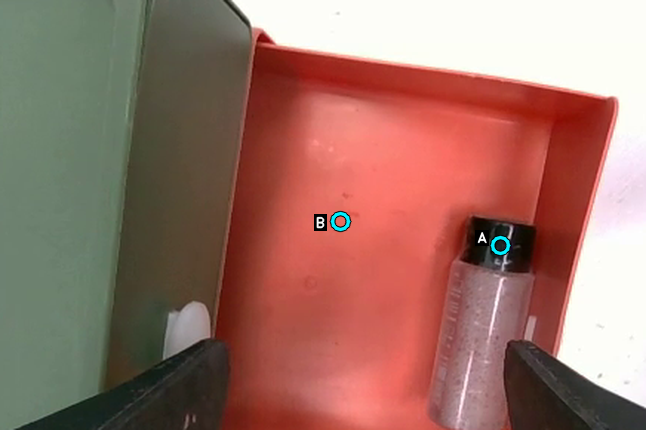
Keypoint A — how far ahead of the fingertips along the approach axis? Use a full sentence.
The remaining forward travel before the fingers are even with keypoint A is 77 mm.

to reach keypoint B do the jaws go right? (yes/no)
No

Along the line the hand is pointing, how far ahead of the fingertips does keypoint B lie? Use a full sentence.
Along the tool axis, keypoint B sits beyond the tool tip by 104 mm.

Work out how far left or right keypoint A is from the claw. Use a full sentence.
Relative to the jaws, the side-to-side position of keypoint A is 51 mm right.

